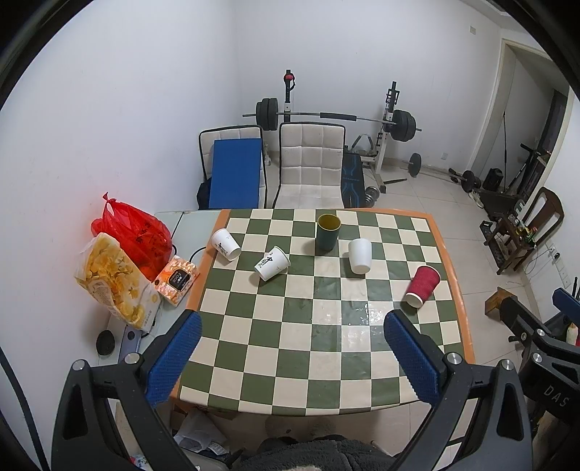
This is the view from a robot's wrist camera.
<question>What's the camera's distance to the surface at <346, 350>?</question>
<answer>approx. 50.9 centimeters</answer>
<question>So is the surface at <356, 417> further from the camera than 150 centimeters, would you say? Reply YES or NO.</question>
<answer>NO</answer>
<question>Estimate the distance between the camera and the surface at <483, 267>.</question>
<answer>approx. 147.9 centimeters</answer>
